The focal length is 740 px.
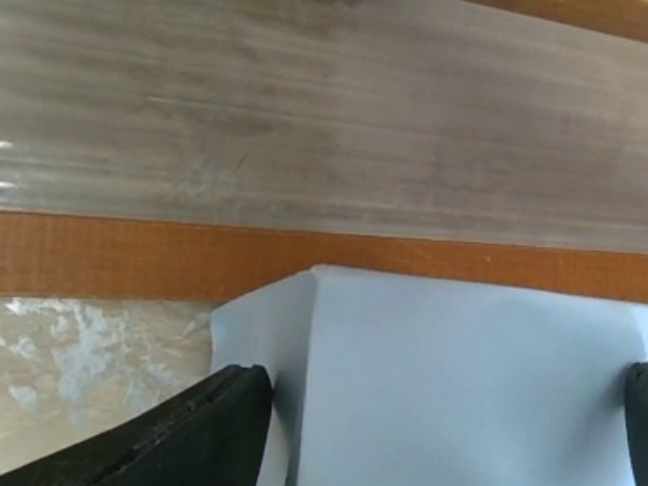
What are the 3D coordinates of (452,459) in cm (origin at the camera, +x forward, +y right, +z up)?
(13.4, 2.4, -4.0)

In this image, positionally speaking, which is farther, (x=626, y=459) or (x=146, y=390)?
(x=146, y=390)

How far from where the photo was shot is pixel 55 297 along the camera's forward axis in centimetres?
19.6

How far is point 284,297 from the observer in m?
0.144

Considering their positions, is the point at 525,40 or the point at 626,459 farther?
the point at 525,40

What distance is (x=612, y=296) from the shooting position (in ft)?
0.773

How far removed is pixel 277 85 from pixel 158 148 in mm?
39

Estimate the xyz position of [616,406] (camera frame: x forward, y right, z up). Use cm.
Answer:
(14.0, 5.8, -3.3)

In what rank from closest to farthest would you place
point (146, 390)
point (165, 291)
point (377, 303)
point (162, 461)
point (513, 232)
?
point (162, 461) < point (377, 303) < point (165, 291) < point (146, 390) < point (513, 232)

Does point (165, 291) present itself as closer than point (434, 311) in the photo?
No

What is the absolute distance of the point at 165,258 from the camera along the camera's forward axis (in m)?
0.198

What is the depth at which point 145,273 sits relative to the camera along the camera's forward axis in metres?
0.196

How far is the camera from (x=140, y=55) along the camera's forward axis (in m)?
0.219

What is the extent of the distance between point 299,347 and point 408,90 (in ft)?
0.425

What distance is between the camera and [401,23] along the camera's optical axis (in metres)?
0.239

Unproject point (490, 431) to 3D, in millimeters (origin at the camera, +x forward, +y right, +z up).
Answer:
(135, 31, -35)

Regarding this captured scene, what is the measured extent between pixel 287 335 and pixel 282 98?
0.351 ft

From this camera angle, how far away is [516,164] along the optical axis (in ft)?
0.819

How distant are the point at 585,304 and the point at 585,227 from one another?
128mm

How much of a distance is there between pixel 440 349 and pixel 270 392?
38 mm

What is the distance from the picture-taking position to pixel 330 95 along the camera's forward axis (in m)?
0.233

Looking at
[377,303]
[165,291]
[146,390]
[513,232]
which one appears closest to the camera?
[377,303]

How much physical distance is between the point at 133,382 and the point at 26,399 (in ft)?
0.084
